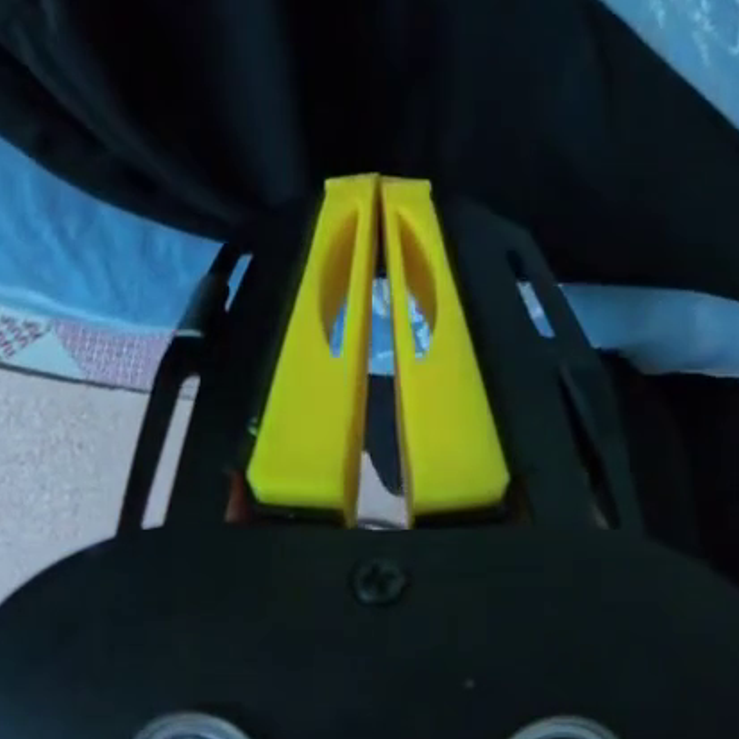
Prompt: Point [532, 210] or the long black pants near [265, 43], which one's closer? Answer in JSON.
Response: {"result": "long black pants near [265, 43]"}

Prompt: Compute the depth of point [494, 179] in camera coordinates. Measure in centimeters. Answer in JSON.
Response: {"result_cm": 37.2}

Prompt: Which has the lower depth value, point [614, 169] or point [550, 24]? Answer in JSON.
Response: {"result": "point [550, 24]"}

